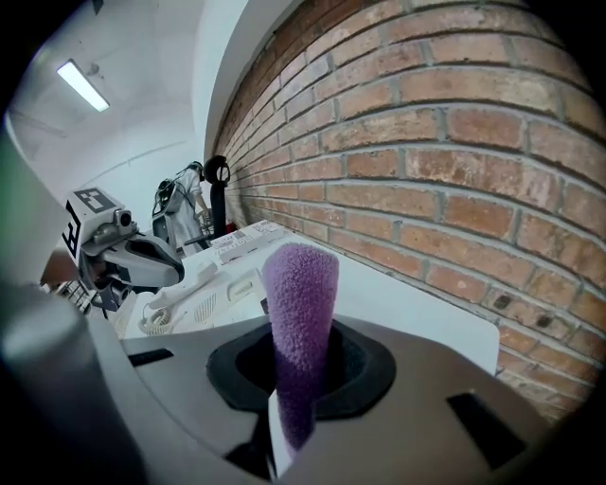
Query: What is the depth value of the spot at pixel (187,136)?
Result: Approximately 197.6 centimetres.
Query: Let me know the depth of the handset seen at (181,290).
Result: Approximately 28.6 centimetres.
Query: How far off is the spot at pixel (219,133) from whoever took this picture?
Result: Approximately 93.1 centimetres.
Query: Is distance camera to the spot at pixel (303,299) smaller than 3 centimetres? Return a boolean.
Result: False
